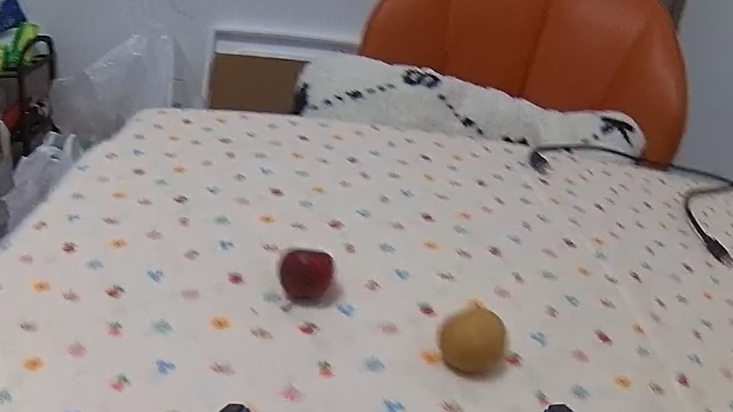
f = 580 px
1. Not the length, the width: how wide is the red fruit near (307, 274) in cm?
2.4 cm
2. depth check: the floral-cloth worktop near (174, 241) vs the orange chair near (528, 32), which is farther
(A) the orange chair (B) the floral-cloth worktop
A
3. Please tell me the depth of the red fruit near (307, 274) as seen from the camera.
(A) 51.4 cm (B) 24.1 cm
B
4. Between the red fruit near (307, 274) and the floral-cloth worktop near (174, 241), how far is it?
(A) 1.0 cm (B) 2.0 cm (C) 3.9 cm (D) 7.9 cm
D
